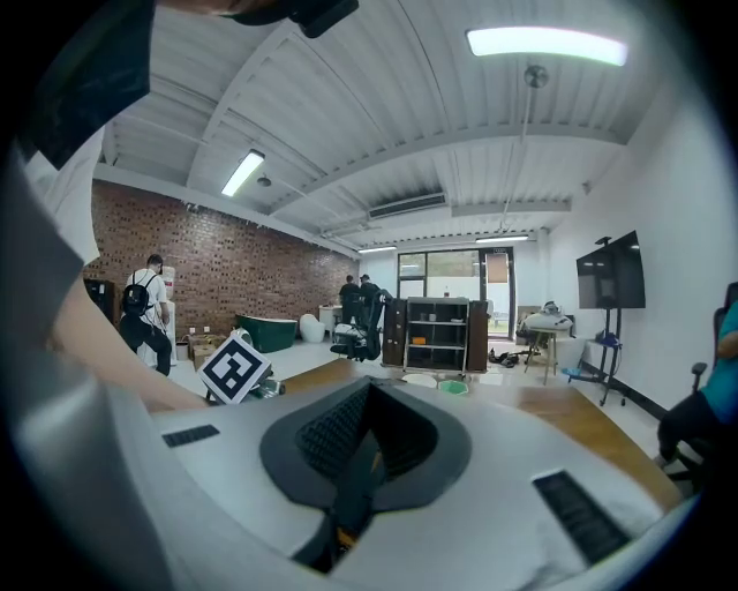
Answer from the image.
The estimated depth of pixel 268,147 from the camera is 1.69m.
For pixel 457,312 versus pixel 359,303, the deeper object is pixel 359,303.
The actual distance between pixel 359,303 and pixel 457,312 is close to 2.26m.
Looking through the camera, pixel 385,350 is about 2.12m away.
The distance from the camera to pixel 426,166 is 2.10m.
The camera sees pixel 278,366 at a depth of 2.31m.
